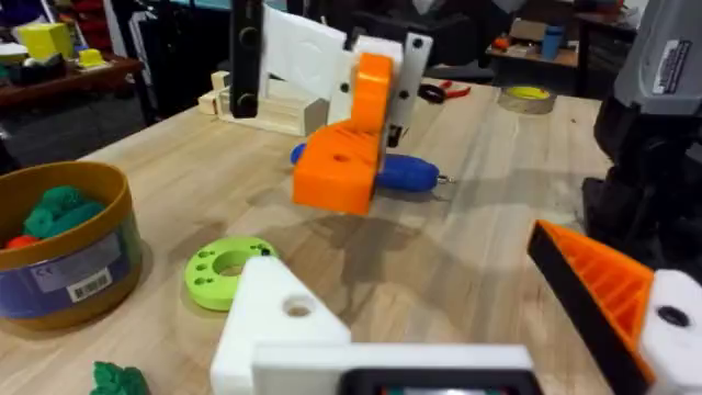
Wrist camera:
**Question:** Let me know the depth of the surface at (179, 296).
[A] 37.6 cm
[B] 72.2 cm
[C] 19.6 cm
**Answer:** A

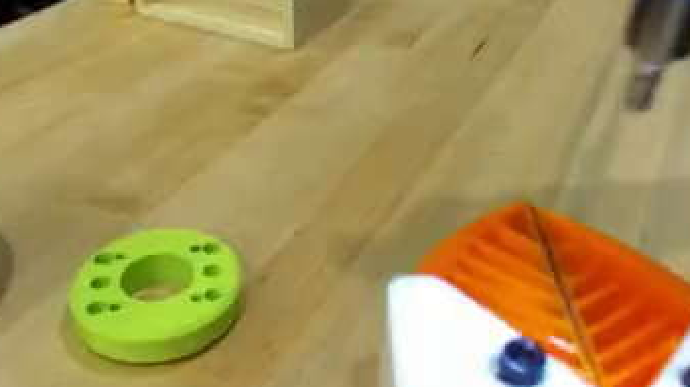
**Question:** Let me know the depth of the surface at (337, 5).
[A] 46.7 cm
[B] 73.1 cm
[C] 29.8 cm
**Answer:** B

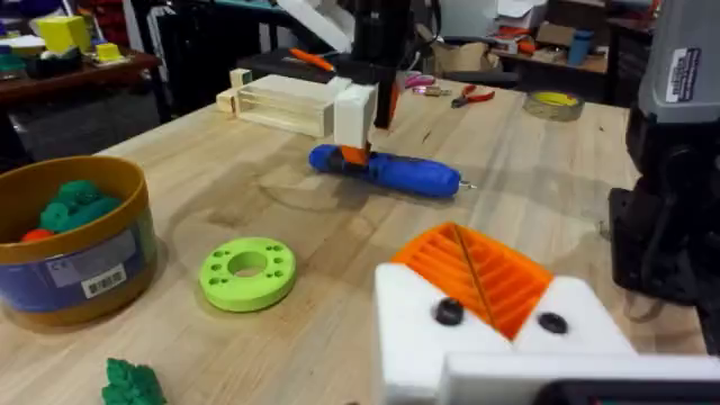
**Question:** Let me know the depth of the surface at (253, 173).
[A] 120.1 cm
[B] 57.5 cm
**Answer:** B

